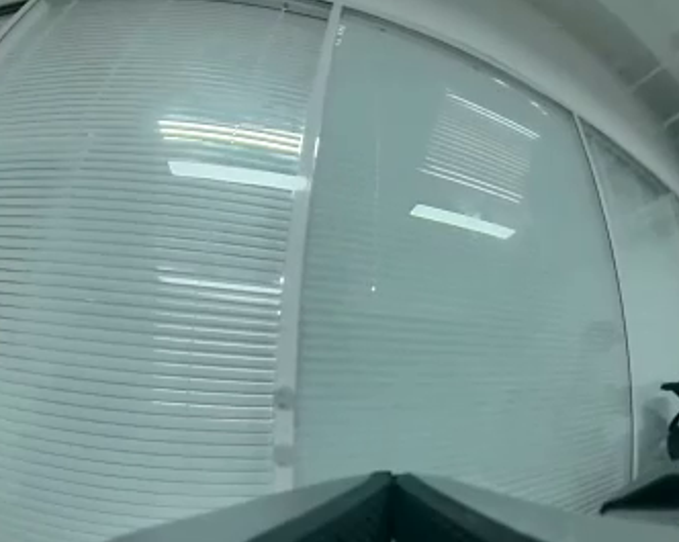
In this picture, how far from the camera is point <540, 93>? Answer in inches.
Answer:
The camera is 43.9 in from point <540, 93>.
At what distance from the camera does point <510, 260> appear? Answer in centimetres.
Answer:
That's 72.8 cm.
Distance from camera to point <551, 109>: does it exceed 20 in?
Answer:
Yes
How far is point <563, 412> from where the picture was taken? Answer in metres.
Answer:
Somewhere near 0.616 m.
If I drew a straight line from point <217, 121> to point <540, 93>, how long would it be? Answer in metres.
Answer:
I get 1.296 m.
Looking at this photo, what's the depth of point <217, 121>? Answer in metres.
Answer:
Its depth is about 0.673 m.
